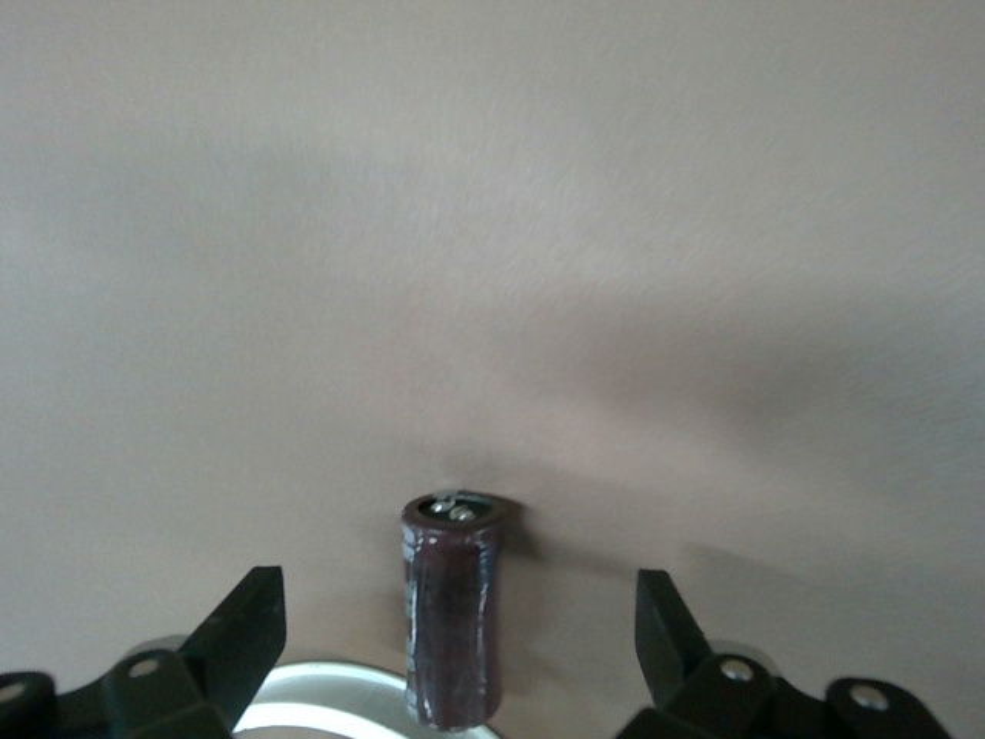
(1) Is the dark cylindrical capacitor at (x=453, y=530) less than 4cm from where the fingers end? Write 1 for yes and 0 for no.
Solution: 1
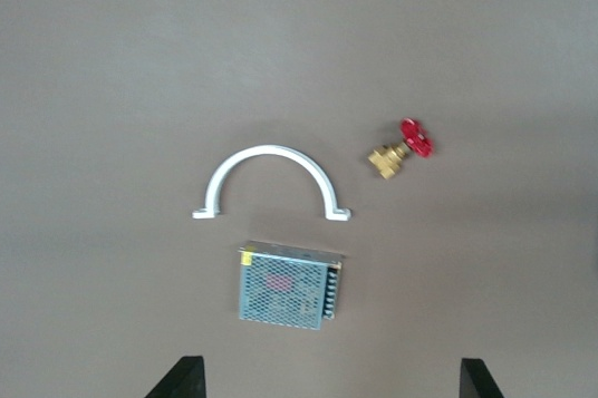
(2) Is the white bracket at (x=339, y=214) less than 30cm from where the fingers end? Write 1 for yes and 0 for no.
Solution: 0
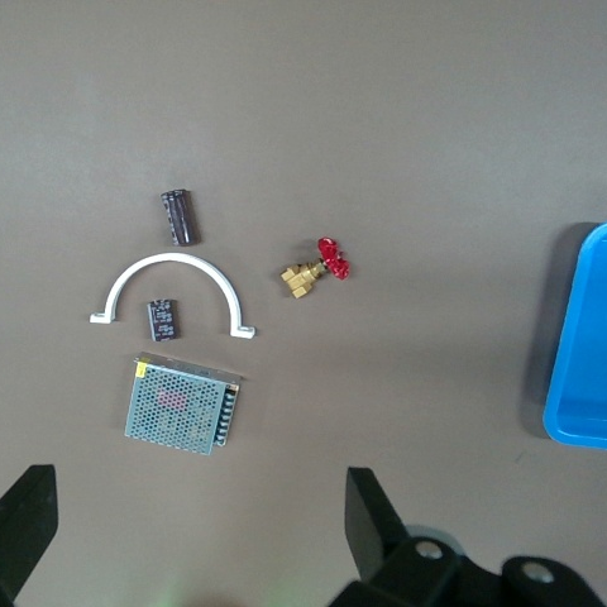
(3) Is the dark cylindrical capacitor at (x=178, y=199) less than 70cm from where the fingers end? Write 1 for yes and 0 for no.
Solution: 1
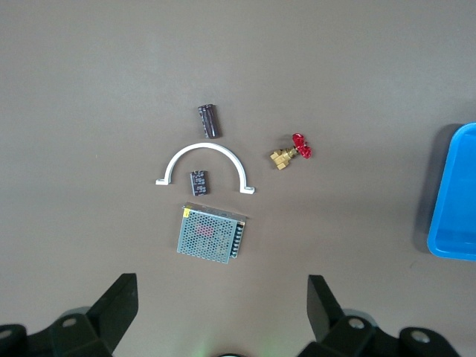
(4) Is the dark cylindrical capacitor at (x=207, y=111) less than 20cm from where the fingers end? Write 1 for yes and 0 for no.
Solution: 0
